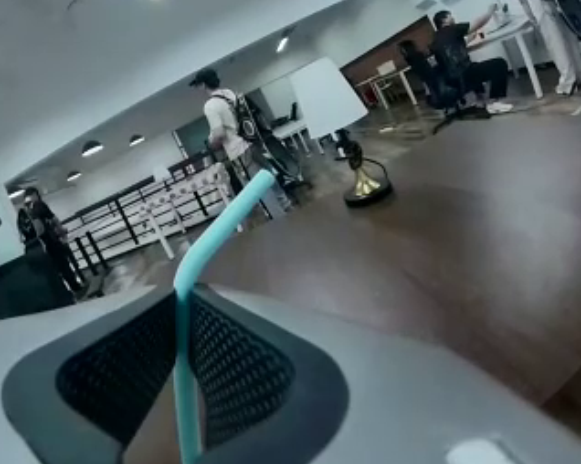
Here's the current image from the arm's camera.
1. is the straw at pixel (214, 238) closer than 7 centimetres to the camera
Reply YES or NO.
NO
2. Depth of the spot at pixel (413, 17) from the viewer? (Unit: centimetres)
404.9 centimetres
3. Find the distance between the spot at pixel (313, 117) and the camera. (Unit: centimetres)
67.2 centimetres
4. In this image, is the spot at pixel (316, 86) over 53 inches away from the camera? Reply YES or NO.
NO
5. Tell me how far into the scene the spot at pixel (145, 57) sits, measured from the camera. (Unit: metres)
2.998 metres
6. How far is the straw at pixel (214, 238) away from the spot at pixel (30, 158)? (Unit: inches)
207.3 inches
